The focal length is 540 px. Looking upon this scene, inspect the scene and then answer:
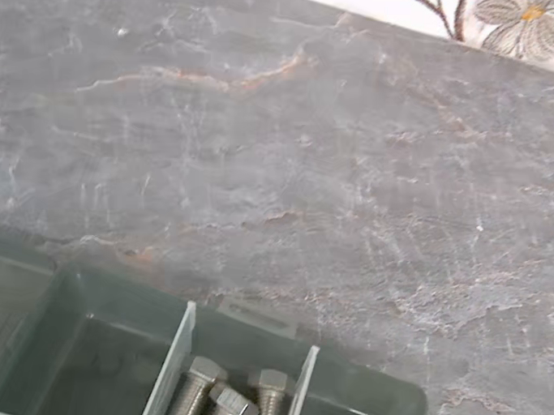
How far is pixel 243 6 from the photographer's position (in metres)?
0.493

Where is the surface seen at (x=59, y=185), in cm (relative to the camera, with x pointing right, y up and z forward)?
(-13.2, 0.9, 36.9)

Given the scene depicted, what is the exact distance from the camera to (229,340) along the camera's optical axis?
293 mm

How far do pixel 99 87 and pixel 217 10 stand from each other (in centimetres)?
12.4

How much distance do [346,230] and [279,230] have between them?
0.048 m

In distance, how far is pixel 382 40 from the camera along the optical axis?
503mm

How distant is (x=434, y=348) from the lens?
33.8 centimetres

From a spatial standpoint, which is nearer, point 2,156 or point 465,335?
point 465,335

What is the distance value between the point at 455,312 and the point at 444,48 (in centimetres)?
25.8

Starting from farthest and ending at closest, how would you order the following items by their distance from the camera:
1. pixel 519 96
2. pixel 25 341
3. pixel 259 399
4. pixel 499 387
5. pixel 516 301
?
pixel 519 96 > pixel 516 301 > pixel 499 387 > pixel 259 399 > pixel 25 341

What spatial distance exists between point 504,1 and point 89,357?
0.464 m

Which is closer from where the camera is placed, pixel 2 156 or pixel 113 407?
pixel 113 407

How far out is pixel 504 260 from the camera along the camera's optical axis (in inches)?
15.23

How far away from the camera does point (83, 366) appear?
0.301 metres

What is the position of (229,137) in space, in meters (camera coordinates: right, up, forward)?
(-0.030, 0.044, 0.412)

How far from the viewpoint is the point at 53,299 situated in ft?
0.923

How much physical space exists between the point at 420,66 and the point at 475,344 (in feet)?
0.812

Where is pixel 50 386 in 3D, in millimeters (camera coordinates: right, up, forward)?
(-116, -89, 292)

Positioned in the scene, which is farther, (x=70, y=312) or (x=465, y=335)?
(x=465, y=335)

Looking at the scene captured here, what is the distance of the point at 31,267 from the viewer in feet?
1.093

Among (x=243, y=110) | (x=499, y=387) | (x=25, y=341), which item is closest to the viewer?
(x=25, y=341)

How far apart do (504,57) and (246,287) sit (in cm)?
34.7

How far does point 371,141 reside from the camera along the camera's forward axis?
43.2 centimetres
